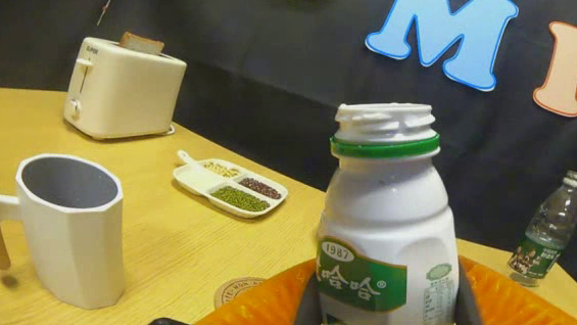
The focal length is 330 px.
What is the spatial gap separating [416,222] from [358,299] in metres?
0.038

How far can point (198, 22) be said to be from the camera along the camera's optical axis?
960 mm

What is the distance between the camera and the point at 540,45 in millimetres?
654

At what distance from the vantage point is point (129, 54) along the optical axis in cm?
52.8

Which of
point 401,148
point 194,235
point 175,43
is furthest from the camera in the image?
point 175,43

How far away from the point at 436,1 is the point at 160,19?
0.893 meters

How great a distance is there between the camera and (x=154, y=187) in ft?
1.571

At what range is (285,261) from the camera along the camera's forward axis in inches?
14.49

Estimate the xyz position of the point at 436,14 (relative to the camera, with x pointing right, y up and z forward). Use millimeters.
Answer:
(361, 439, 722)

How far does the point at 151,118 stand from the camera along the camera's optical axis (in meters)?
0.656

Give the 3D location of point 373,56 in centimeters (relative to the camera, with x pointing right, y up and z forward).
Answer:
(20.7, 31.0, 79.6)

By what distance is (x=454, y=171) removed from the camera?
0.784 m

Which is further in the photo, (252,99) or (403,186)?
(252,99)

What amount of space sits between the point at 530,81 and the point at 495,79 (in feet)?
0.336

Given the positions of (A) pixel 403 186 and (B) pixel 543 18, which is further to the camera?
(B) pixel 543 18

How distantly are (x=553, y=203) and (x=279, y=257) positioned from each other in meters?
0.342

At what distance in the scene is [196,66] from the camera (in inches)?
38.10

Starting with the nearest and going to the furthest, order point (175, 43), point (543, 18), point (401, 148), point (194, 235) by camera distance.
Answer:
1. point (401, 148)
2. point (194, 235)
3. point (543, 18)
4. point (175, 43)

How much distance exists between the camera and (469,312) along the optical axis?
0.091 m

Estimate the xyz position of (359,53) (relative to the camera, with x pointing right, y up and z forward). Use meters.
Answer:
(0.173, 0.321, 0.805)

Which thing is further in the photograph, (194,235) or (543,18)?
(543,18)

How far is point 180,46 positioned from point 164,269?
2.936 ft
